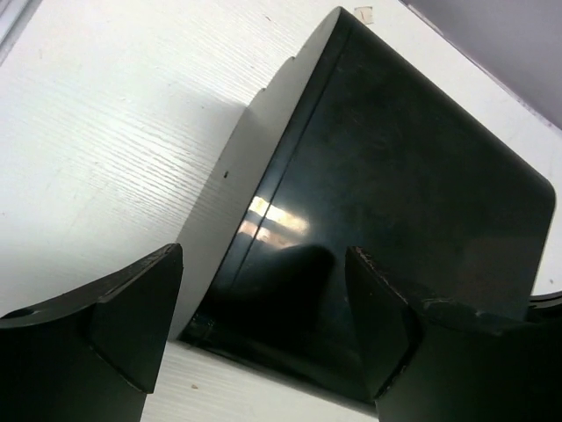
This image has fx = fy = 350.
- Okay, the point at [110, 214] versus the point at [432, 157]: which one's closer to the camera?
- The point at [432, 157]
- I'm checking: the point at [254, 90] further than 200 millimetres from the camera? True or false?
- True
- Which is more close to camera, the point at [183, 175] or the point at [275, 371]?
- The point at [275, 371]
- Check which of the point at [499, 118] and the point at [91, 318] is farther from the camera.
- The point at [499, 118]
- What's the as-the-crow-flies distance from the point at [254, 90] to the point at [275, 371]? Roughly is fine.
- ~273 millimetres
